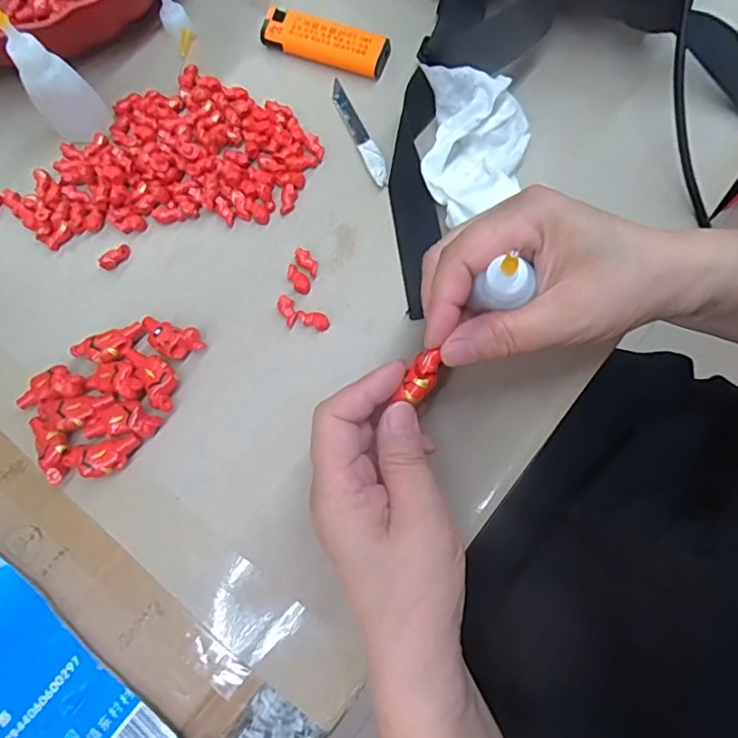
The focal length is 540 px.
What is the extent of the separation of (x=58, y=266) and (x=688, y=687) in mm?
367

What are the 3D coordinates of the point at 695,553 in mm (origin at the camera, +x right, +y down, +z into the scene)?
(130, 73, 215)

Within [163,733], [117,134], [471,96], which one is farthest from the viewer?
[117,134]

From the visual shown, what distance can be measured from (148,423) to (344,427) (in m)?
0.116

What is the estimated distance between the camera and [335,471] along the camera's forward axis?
22.0 cm

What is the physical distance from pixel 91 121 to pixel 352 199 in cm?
16.4

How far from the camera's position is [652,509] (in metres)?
0.271

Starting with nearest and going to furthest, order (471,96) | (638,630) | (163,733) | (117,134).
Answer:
(638,630), (163,733), (471,96), (117,134)

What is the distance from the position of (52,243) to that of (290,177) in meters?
0.146

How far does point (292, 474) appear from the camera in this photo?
0.929 feet

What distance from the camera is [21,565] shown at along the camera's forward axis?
0.275m

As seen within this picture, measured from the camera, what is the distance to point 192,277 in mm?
311

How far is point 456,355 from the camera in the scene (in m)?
0.230

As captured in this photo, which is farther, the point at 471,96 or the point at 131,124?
the point at 131,124

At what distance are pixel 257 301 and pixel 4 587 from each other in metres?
0.193

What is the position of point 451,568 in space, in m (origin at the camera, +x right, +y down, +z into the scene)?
(0.032, 0.079, 0.213)

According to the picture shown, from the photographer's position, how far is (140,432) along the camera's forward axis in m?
0.280

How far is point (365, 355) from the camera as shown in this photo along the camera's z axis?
29.6 cm

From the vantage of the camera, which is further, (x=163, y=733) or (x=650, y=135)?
(x=650, y=135)

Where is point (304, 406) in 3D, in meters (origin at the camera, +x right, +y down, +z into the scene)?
(-0.035, 0.020, 0.291)

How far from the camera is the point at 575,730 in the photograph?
8.82 inches

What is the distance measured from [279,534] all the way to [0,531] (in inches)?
5.73

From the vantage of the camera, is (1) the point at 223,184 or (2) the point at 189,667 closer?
(2) the point at 189,667
